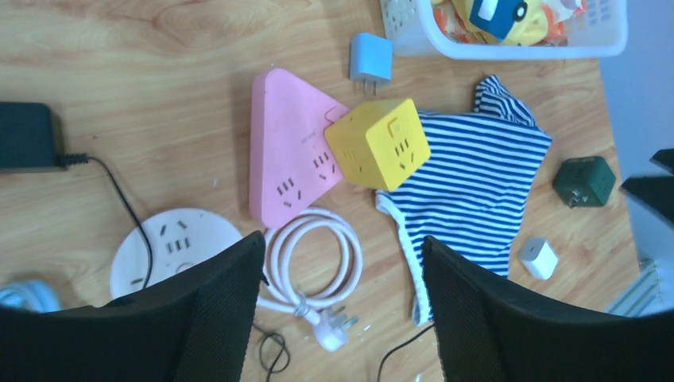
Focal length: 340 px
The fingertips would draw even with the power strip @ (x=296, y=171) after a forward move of 12.6 centimetres.
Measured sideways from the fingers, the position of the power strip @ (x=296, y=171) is 4.3 centimetres left.
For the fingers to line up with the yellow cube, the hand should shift 2.6 centimetres right.
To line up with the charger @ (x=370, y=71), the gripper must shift right.
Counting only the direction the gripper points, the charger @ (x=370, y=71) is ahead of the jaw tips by 23.9 centimetres.
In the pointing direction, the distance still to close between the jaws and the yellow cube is 12.3 centimetres.
